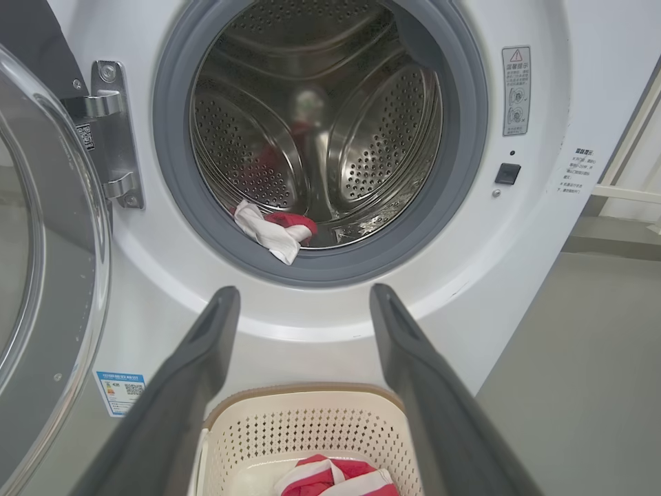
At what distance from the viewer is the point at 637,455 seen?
61.6cm

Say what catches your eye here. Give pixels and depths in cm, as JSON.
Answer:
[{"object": "white front-loading washing machine", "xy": [523, 228], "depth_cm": 38.8}]

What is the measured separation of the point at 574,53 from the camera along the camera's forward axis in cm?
30.4

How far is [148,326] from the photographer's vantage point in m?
0.414

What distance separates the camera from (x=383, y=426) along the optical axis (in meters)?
0.504

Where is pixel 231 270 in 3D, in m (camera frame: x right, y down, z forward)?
(-0.123, 0.029, 0.410)

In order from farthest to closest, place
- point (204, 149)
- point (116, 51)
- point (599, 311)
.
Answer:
1. point (599, 311)
2. point (204, 149)
3. point (116, 51)

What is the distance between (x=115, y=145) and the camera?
303 millimetres

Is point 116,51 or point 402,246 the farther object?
point 402,246

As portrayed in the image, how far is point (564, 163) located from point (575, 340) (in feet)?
2.478

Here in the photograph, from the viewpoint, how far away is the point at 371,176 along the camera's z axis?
0.424 meters

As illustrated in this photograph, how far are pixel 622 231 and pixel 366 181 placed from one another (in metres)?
1.506

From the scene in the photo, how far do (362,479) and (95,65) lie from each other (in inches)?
22.55

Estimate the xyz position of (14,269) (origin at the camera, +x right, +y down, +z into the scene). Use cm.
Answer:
(-22.4, 1.4, 21.6)

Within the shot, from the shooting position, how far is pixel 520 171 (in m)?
0.371

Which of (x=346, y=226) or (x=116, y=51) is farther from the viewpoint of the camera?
(x=346, y=226)

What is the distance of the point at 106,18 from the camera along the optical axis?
269mm

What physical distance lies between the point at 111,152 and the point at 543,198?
17.26 inches
